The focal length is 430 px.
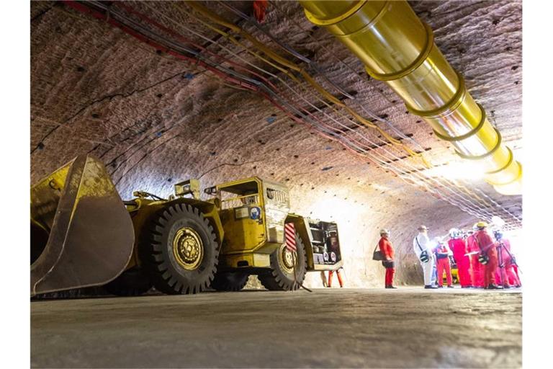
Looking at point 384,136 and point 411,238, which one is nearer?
point 384,136

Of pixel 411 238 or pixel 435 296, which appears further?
pixel 411 238

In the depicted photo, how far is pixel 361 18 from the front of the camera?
3146mm

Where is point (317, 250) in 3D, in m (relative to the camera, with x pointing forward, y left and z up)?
(9.47, -0.90, -1.44)

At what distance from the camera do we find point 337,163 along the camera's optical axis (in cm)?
905

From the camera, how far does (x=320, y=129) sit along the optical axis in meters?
7.23

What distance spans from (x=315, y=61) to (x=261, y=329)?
4287mm

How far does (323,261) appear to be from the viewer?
30.5 ft

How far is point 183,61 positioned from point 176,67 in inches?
6.2

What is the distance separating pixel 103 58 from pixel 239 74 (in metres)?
1.62

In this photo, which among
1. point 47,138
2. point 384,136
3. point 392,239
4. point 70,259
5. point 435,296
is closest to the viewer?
point 70,259

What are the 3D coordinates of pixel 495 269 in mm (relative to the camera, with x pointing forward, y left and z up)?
(8547, -4302, -1666)

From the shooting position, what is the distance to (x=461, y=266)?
10383 millimetres

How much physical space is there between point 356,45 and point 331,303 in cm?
202

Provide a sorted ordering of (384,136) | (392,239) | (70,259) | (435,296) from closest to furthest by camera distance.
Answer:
1. (70,259)
2. (435,296)
3. (384,136)
4. (392,239)

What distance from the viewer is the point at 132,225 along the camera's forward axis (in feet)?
11.2

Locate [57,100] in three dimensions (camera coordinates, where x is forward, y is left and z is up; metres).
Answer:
(5.15, 2.59, 0.99)

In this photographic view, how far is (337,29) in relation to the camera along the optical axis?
329cm

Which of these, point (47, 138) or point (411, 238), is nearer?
point (47, 138)

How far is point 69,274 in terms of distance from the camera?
297 cm

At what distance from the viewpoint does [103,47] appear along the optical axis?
177 inches

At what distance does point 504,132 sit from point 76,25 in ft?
23.8

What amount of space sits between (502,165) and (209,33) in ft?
16.6
